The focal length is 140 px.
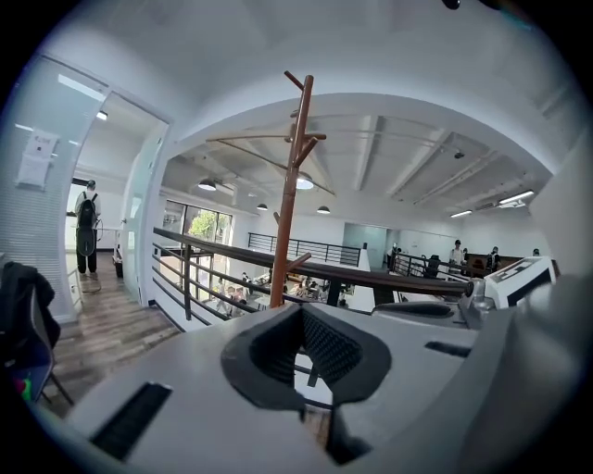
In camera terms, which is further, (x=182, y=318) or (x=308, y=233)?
(x=308, y=233)

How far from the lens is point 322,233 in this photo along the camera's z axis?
19.965ft

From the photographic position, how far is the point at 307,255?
0.395 meters

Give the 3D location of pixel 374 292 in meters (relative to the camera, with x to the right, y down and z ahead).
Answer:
(2.106, 1.556, 3.411)

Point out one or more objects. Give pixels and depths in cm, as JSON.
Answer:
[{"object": "stand", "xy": [288, 212], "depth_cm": 35.4}]

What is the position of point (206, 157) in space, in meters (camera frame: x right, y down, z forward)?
(-2.946, -2.504, 3.689)

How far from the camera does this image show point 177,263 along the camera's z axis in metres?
3.833

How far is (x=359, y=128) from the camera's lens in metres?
2.511

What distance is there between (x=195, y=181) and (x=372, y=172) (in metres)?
6.099

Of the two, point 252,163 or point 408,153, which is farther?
point 252,163

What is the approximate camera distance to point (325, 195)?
19.258 feet

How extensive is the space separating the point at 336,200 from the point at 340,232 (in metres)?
1.408

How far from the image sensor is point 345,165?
4.079 metres

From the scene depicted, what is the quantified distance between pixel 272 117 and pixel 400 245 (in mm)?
6826

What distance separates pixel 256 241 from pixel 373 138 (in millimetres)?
6424

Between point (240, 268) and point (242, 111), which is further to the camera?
point (240, 268)

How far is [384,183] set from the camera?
4.650 meters

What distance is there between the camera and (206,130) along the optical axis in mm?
1158
